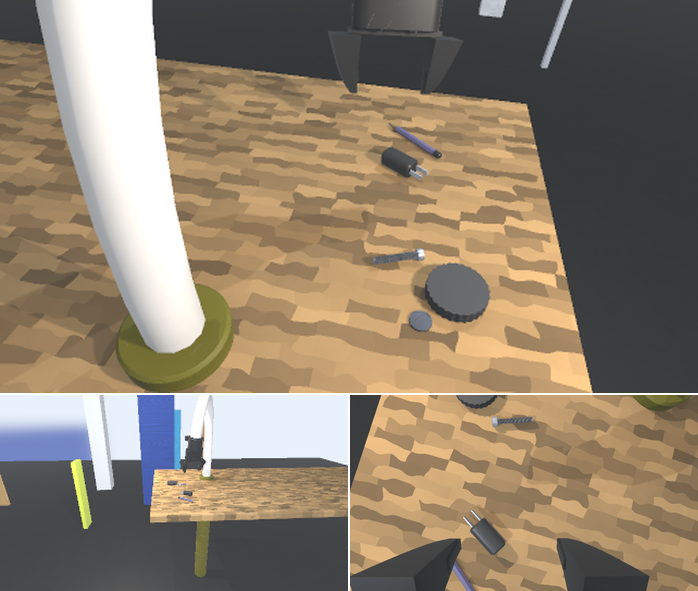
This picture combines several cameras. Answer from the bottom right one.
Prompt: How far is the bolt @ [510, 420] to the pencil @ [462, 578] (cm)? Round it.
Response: about 21 centimeters

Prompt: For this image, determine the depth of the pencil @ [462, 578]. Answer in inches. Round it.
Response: about 10 inches

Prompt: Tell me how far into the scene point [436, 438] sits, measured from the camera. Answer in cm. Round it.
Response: about 25 centimeters

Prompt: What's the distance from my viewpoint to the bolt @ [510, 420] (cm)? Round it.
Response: about 25 centimeters

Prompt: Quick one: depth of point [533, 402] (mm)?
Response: about 262 millimeters

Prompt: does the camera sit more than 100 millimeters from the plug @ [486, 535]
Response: yes

